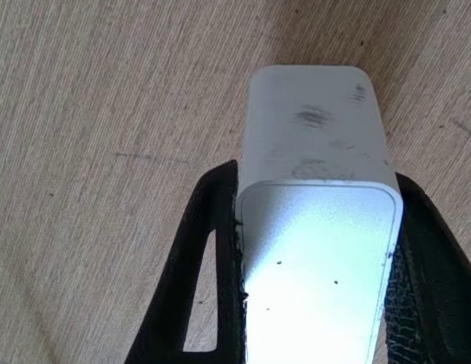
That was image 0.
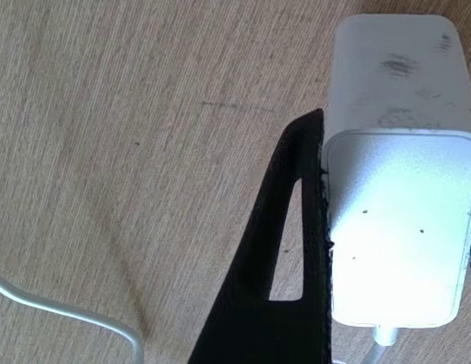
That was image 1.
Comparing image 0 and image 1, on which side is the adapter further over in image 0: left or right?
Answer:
left
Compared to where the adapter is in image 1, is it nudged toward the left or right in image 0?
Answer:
left
